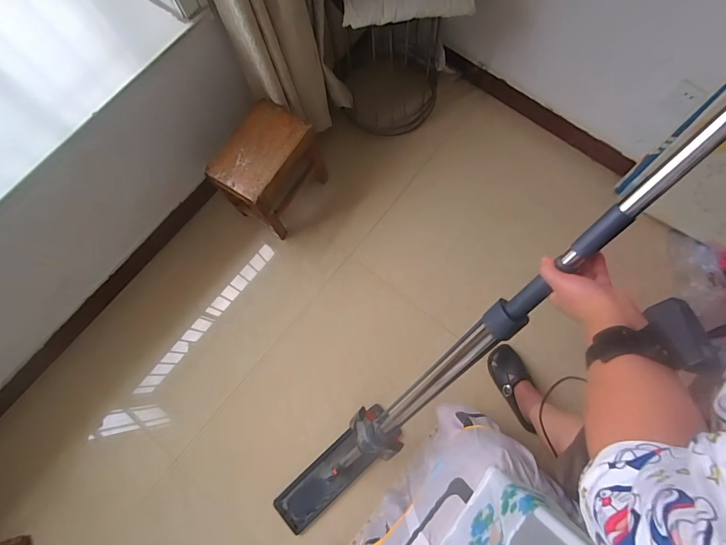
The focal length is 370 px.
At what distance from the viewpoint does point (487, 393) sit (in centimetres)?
118.6

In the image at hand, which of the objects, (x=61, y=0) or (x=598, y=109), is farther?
(x=61, y=0)

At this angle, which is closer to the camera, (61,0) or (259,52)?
(259,52)

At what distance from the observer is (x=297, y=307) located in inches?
47.19

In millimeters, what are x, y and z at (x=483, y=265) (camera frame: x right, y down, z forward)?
(395, -21, 1207)

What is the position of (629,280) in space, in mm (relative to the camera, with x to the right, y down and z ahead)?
(887, 28, 1221)

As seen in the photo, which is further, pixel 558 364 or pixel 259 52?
pixel 558 364

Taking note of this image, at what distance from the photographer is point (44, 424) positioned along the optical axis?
46.10 inches

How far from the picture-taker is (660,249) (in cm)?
118.6

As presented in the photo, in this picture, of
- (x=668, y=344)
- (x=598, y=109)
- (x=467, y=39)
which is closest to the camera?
(x=668, y=344)

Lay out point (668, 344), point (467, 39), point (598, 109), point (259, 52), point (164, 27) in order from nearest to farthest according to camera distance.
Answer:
point (668, 344) < point (259, 52) < point (598, 109) < point (467, 39) < point (164, 27)

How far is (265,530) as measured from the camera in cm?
110.1

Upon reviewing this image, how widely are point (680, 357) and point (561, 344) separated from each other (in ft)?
2.94

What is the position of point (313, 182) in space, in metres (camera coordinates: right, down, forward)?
(-0.167, -0.305, 1.261)

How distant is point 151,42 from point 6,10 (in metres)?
0.39

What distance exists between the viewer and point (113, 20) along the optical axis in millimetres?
1273

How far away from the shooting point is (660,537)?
179 millimetres

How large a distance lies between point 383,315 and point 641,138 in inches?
36.06

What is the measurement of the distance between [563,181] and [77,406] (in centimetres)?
181.9

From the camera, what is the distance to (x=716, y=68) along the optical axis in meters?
0.88

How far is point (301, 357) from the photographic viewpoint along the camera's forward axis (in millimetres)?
1163

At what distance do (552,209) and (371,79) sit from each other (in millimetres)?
768

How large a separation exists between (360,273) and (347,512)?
703 mm
